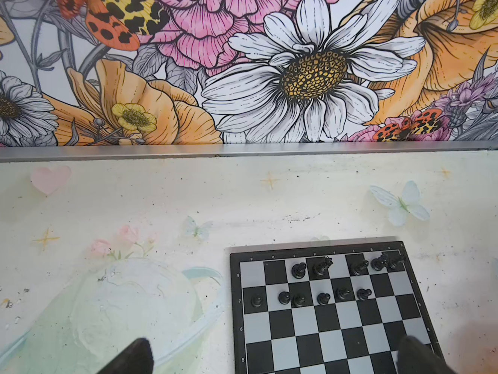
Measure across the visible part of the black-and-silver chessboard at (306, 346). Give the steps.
True size ~ 27.9 cm
Endpoints: (235, 350), (436, 339)
Size in the image = sqrt((436 - 235)**2 + (350 - 339)**2) = 201 px
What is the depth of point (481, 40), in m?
0.396
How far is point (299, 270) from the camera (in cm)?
35.3
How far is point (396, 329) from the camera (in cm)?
35.4
